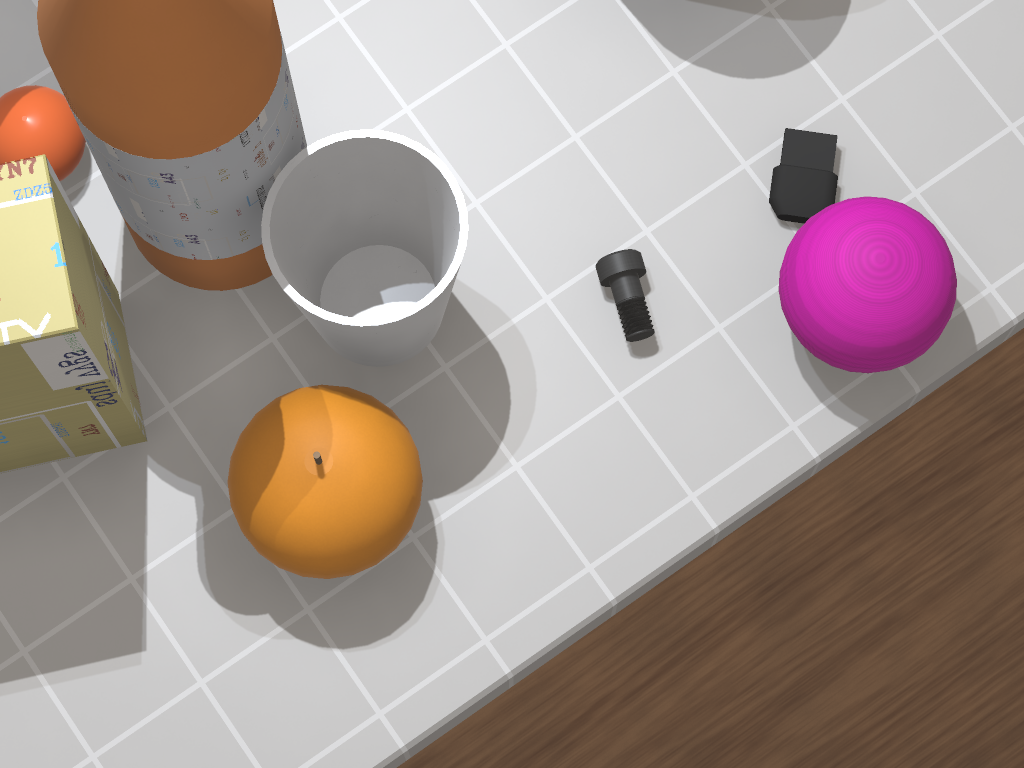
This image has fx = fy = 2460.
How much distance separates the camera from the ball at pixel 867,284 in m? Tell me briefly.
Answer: It's about 0.898 metres away.
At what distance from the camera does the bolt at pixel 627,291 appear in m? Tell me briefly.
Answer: 0.950 metres, roughly.
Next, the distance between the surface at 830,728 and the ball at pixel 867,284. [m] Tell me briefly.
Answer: Approximately 0.801 metres.
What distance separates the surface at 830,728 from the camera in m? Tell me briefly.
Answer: It's about 1.649 metres away.
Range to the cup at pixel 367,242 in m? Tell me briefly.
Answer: 0.963 metres or so.
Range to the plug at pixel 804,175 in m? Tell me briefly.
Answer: Estimated at 0.966 metres.
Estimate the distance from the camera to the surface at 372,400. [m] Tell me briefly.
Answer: It's about 0.905 metres away.
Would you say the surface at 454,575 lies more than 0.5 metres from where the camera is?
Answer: Yes.
